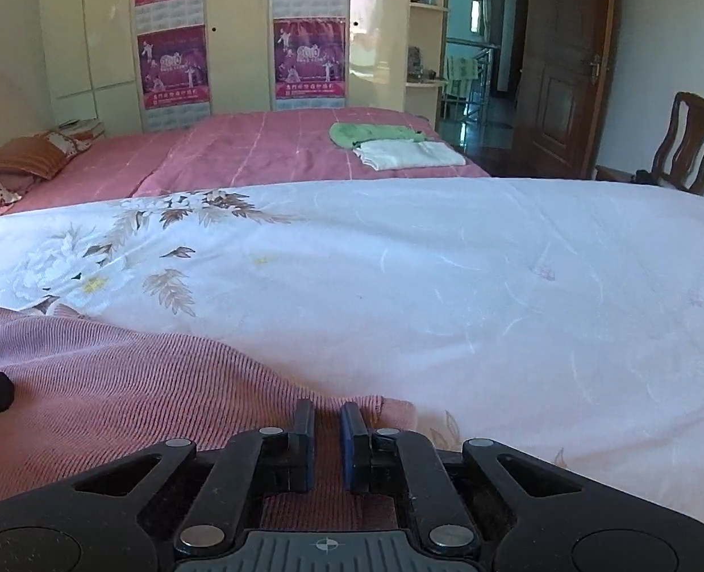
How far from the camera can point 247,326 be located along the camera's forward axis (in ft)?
0.685

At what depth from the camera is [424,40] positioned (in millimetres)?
2378

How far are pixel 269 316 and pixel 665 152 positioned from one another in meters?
2.446

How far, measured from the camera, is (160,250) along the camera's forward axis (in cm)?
27.1

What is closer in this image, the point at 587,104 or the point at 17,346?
the point at 17,346

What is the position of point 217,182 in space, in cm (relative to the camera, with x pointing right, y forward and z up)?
(-33.6, 101.4, 26.6)

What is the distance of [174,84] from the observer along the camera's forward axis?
203.3 cm

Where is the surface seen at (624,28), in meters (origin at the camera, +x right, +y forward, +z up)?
(1.707, 1.863, 1.623)

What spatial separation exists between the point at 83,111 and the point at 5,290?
2.427 metres

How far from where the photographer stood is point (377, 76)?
7.279ft

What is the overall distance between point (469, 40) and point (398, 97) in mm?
1984

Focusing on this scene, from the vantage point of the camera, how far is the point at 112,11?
170.1 centimetres

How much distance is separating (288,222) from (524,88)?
3.340 m

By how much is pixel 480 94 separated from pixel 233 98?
107.50 inches

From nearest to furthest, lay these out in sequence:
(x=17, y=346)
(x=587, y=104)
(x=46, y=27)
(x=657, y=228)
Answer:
(x=17, y=346) → (x=657, y=228) → (x=46, y=27) → (x=587, y=104)

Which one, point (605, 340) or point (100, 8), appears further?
point (100, 8)

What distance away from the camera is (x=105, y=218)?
0.308 metres

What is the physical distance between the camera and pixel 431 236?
28.5 cm

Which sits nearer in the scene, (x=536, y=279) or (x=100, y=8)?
(x=536, y=279)

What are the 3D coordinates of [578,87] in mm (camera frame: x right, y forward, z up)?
(1501, 2294, 1326)

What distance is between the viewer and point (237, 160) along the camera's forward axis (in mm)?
1166

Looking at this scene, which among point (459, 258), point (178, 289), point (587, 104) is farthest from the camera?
point (587, 104)

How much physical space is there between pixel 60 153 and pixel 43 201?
1.466ft
